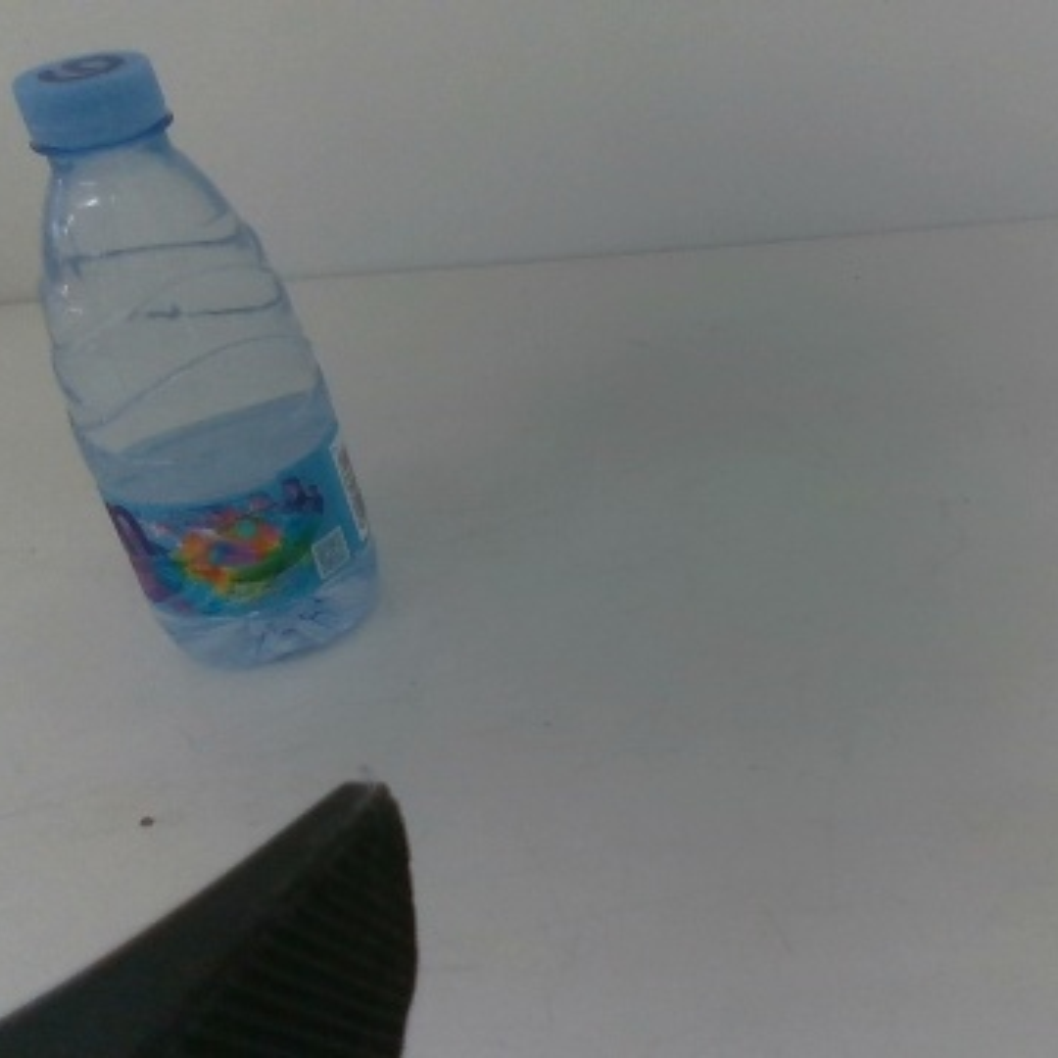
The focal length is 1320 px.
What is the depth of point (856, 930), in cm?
29.1
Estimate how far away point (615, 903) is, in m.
0.30
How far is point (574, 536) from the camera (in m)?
0.43
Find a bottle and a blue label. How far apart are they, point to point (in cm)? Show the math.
Bottle: pixel (204, 424), depth: about 33.9 cm
Blue label: pixel (230, 556), depth: about 35.6 cm
Gap in the image plane: about 3.4 cm
Depth gap = 35.6 - 33.9 = 1.7 cm
Total distance = sqrt(gap in the image plane^2 + depth gap^2) = sqrt(3.4^2 + 1.7^2) = 3.8 cm
